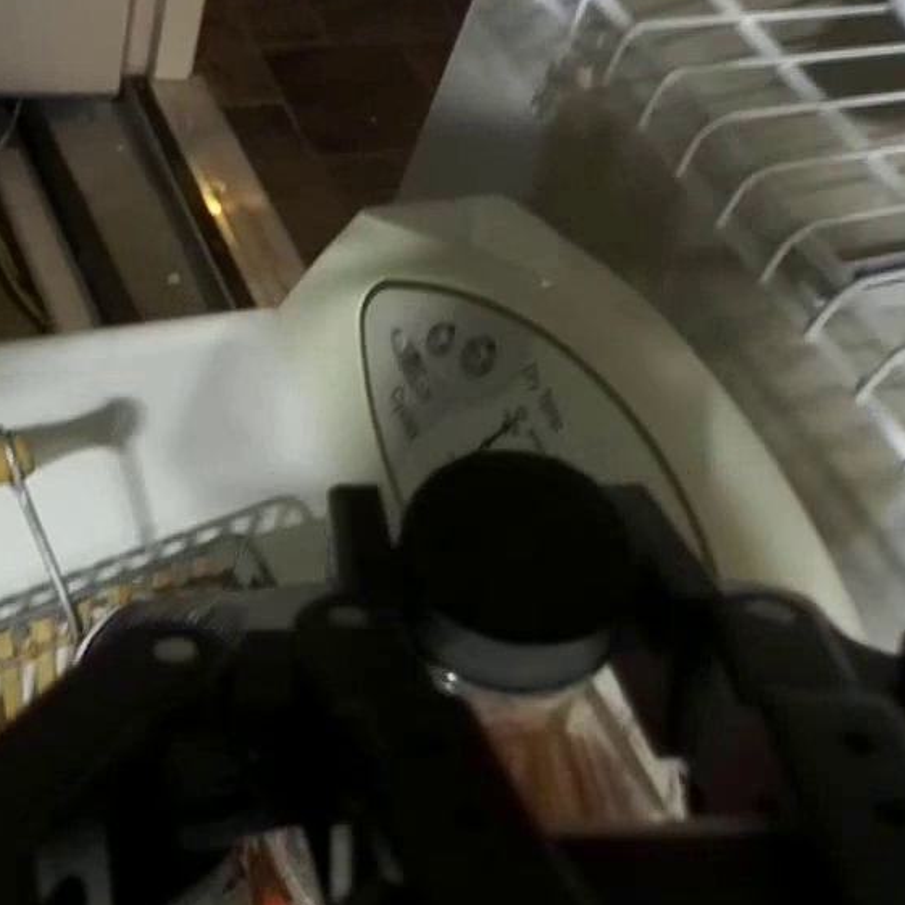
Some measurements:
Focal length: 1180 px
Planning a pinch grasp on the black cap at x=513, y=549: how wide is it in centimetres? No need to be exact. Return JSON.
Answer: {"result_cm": 3}
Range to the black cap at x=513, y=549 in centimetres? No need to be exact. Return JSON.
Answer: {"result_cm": 14}
